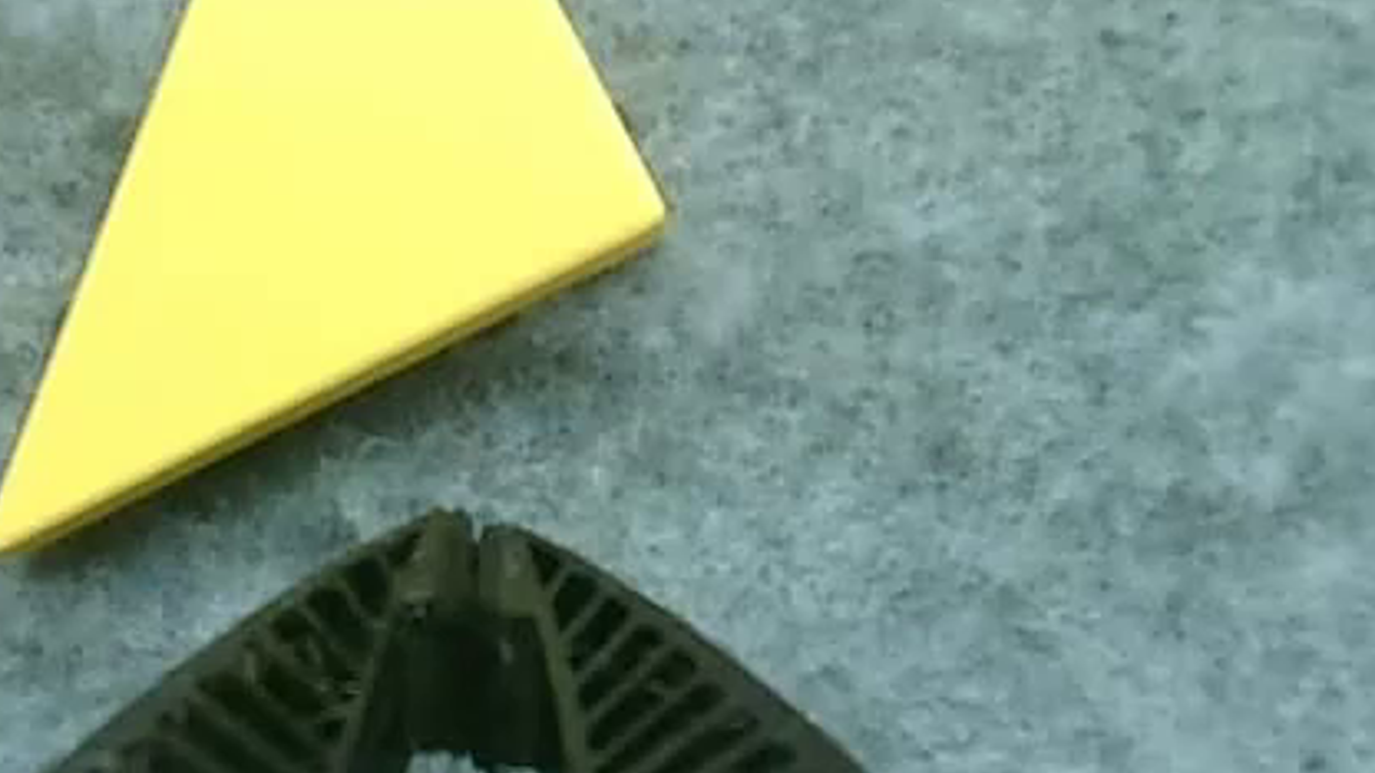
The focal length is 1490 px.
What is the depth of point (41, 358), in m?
0.145
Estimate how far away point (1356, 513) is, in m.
0.140
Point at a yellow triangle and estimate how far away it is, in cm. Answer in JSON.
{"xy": [381, 150], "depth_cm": 13.8}
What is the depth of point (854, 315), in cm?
14.4
